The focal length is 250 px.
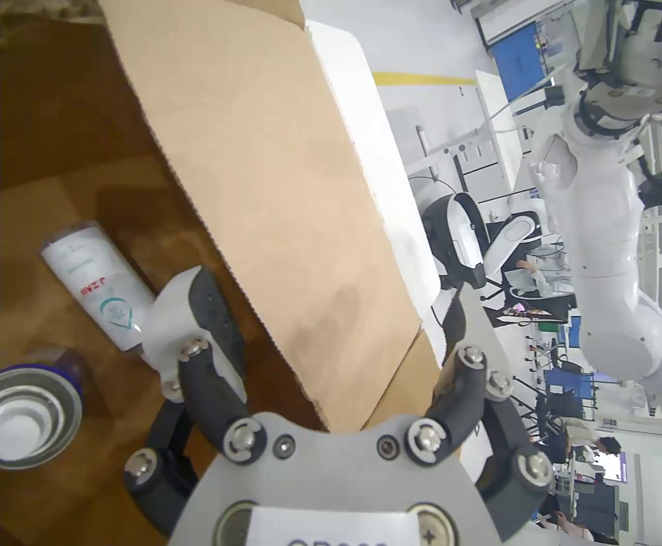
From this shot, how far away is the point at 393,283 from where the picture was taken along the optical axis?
7.64 inches

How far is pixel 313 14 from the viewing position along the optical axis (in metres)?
1.32

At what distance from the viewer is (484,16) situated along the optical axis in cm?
361.2

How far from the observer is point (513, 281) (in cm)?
194.0

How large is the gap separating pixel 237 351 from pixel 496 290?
3.01 m

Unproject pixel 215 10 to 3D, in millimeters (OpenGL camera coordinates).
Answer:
(-57, 125, -107)

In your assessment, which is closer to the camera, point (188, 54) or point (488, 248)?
point (188, 54)

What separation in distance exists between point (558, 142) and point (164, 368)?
16.99 inches

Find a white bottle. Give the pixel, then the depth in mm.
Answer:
(88, 279), 155 mm

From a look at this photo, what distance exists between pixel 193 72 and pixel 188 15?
0.03 m

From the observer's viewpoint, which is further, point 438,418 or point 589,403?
point 589,403

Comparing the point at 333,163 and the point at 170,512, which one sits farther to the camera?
the point at 333,163

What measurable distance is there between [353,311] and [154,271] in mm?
175

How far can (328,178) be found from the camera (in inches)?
6.03

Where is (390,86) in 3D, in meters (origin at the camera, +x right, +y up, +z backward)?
(0.418, 1.398, -1.796)

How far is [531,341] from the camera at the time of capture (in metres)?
3.73

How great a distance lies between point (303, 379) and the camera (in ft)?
0.39

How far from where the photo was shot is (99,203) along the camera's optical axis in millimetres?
183
